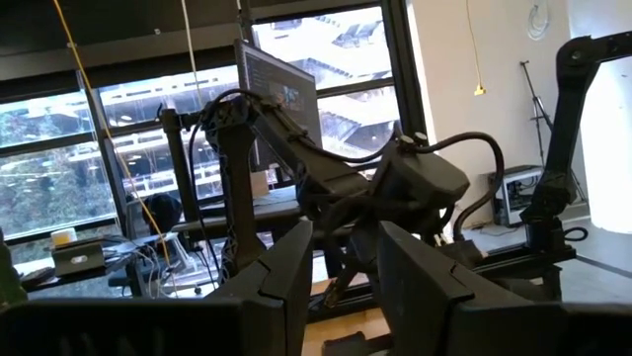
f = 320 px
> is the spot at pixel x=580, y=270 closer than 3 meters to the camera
Yep
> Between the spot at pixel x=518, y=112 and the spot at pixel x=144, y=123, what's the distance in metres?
3.57 meters
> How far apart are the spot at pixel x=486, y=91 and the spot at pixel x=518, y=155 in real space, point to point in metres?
0.70 meters
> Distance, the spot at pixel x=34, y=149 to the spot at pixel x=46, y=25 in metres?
1.15 meters
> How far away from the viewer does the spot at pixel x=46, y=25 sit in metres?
2.83 meters
